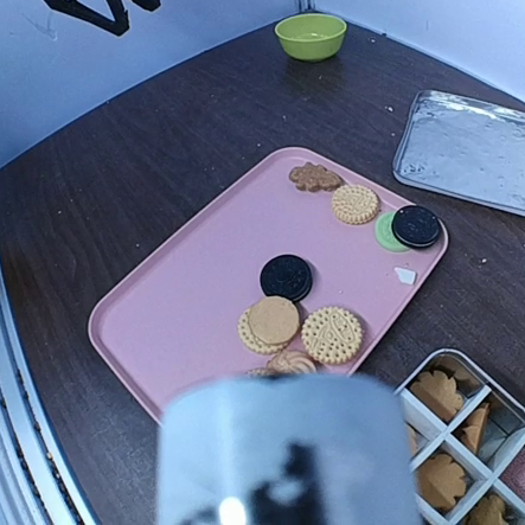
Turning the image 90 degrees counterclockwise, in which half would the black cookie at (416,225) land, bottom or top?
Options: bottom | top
top
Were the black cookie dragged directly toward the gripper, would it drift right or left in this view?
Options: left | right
left
